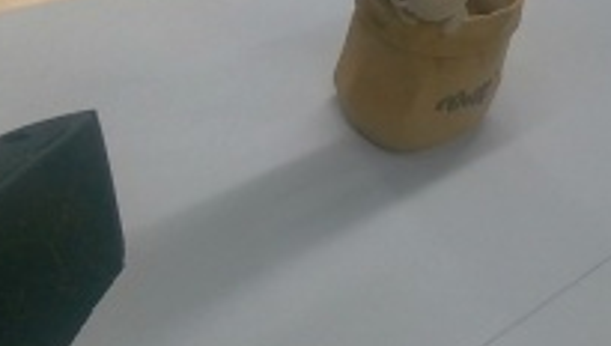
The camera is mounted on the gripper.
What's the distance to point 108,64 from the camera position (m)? 0.358
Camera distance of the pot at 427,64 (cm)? 28.4
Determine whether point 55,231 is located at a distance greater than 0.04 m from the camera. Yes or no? Yes.
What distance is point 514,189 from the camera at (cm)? 31.4
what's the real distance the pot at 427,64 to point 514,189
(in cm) 8.1
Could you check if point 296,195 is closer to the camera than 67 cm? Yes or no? Yes.
